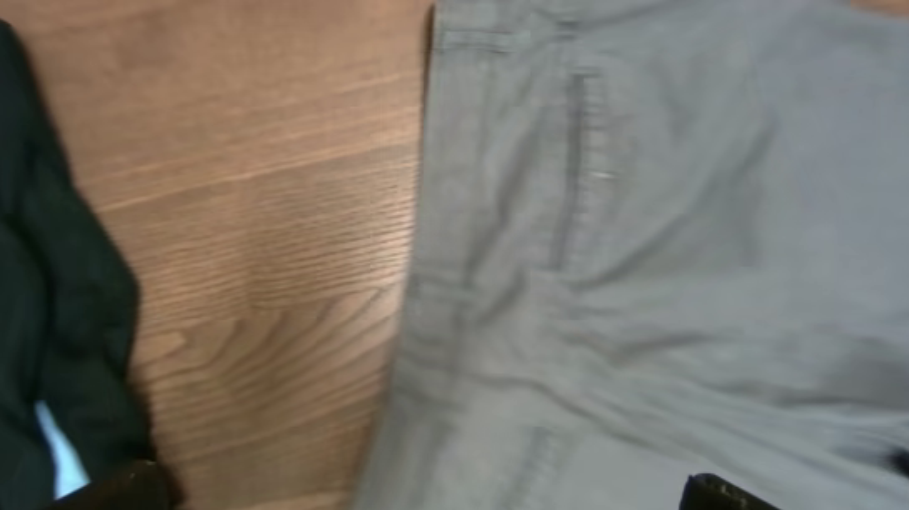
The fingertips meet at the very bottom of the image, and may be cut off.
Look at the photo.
the black garment at (14, 290) L/R of the fingertips: Left
approach-axis distance from the gripper tips to the grey shorts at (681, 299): 26.5cm
the grey shorts sideways correction: Right: 17.6cm
the black garment at (14, 290) range from camera: 30.8cm
